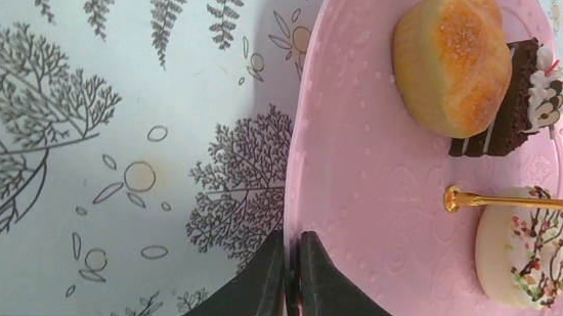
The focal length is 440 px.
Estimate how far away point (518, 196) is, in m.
0.222
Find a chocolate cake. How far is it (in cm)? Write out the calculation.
Pixel: (528, 113)
Endpoints: (490, 155), (550, 52)
Size in pixels = √((550 - 490)² + (155 - 52)²) = 119 px
Real size ≈ 5.5 cm
Depth = focal length · real size / size in pixels = 440 · 5.5 / 119 = 20.3 cm
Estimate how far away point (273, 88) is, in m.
0.158
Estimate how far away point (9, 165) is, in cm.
10.5
